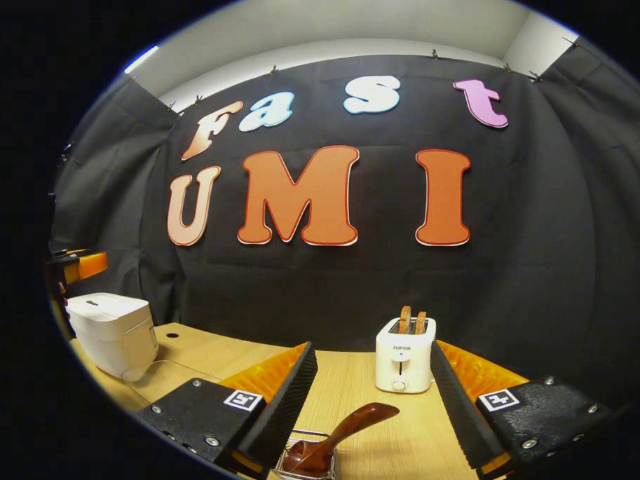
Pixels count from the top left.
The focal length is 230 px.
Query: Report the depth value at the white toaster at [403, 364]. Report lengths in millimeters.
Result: 345
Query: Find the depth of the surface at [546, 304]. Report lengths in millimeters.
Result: 333
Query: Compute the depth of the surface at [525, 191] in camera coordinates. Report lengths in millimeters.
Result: 445
